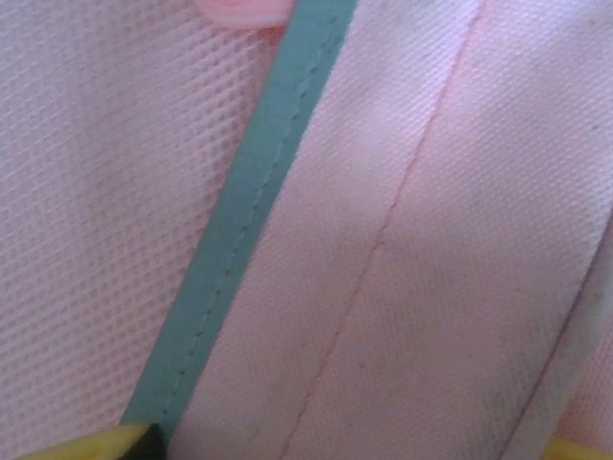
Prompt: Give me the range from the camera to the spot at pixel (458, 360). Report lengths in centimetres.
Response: Approx. 9.0 cm

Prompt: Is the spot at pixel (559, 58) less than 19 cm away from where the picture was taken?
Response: Yes

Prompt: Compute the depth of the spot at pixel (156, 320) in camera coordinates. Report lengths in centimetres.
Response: Approx. 10.1 cm

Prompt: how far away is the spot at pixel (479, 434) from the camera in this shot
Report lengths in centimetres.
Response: Approx. 8.8 cm

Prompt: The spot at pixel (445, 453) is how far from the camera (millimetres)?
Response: Approx. 89 mm

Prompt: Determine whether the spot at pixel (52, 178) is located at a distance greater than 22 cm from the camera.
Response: No

